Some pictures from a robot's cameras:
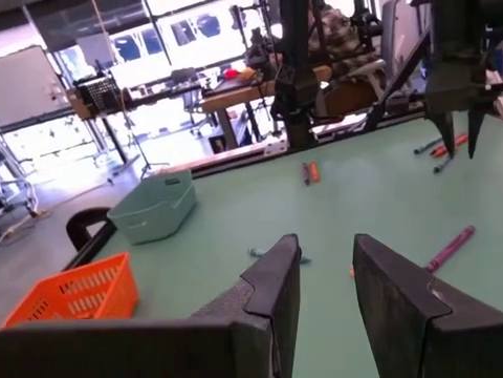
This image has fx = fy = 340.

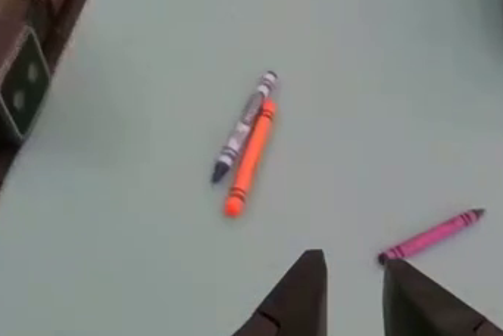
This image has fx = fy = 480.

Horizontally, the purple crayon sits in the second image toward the right.
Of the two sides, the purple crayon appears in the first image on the right.
